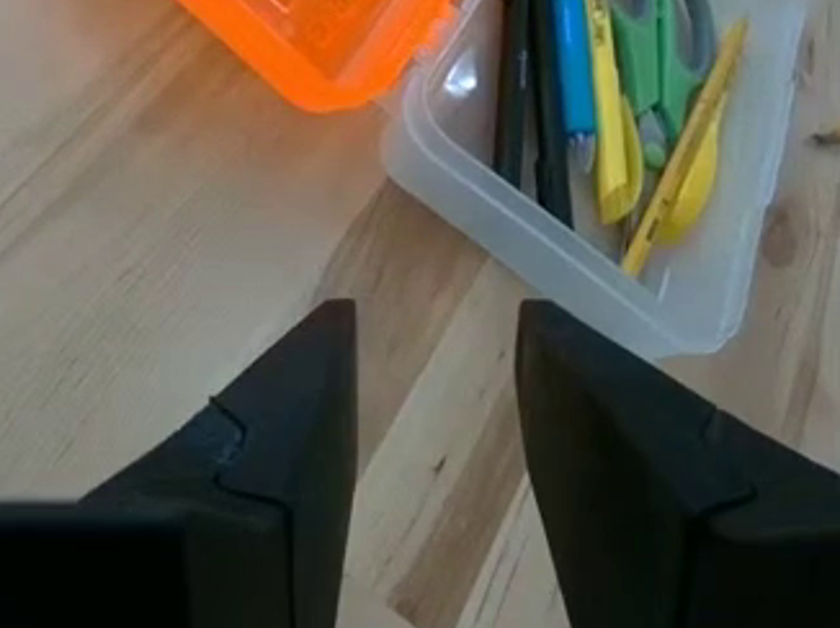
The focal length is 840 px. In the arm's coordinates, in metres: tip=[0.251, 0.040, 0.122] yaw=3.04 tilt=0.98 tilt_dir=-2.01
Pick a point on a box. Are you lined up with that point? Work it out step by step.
Box: pixel (709, 276)
Going straight down, the gripper lands at: (188, 522)
Offset right in the picture ≈ 0.174 m
Offset up in the picture ≈ 0.094 m
Picture right, in the arm's axes = (cos(yaw), sin(yaw)) = (cos(3.04), sin(3.04)) = (-0.995, 0.101)
Picture up, in the arm's axes = (-sin(yaw), cos(yaw)) = (-0.101, -0.995)
Move = offset right × picture right + offset up × picture up = 0.174 × (-0.995, 0.101) + 0.094 × (-0.101, -0.995) = (-0.183, -0.076) m
Goal = tip + move = (0.251, 0.040) + (-0.183, -0.076) = (0.068, -0.036) m
Length of the move = √((-0.183)² + (-0.076)²) = 0.198 m
Lined up (within 0.02 m)? 0.198 ≥ 0.02, so no
